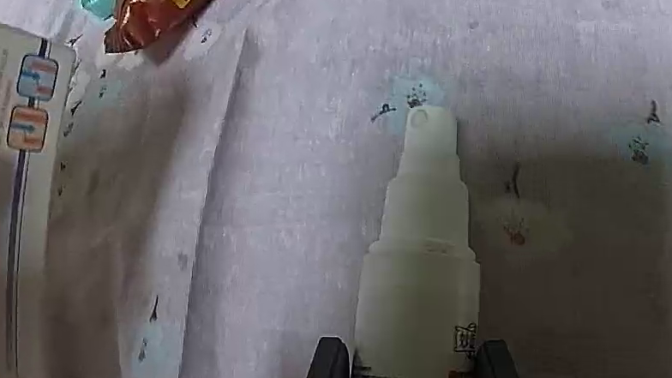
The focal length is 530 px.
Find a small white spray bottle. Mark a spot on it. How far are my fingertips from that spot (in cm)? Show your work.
Where the fingertips would meet: at (412, 362), depth ≈ 12.9 cm
Small white spray bottle: at (418, 287), depth ≈ 11.5 cm
Ahead = object depth − fingertip depth = 11.5 − 12.9 = -1.4 cm
Right of the fingertips ≈ 0.1 cm
Down from the fingertips ≈ -2.1 cm
Straight-line distance = √(ahead² + right² + down²) = √((-1.4)² + 0.1² + (-2.1)²) = 2.5 cm
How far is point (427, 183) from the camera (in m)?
0.13
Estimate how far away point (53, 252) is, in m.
0.19
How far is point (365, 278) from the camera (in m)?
0.12
